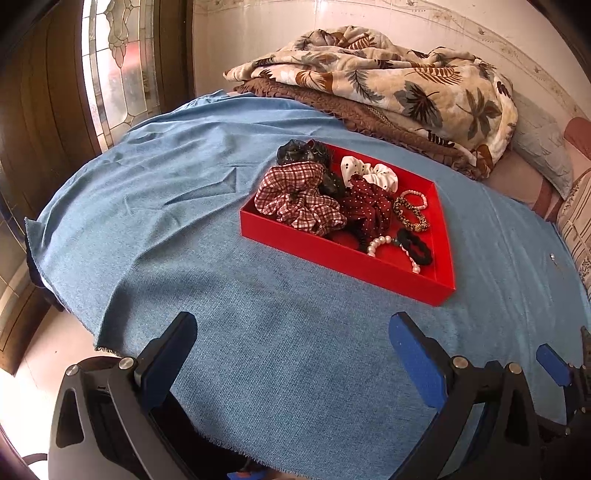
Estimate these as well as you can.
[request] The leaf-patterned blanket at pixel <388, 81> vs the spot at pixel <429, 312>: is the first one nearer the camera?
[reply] no
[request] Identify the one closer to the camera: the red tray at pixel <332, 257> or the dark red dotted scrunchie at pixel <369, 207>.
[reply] red tray
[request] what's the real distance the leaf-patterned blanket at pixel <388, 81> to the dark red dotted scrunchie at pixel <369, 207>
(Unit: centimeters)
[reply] 44.3
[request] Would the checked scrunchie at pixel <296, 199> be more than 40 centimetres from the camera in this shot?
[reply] no
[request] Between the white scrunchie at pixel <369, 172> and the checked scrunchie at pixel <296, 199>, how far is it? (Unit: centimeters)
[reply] 17.7
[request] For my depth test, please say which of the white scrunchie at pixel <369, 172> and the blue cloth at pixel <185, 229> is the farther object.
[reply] white scrunchie
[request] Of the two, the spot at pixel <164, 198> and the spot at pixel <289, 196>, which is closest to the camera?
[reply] spot at pixel <289, 196>
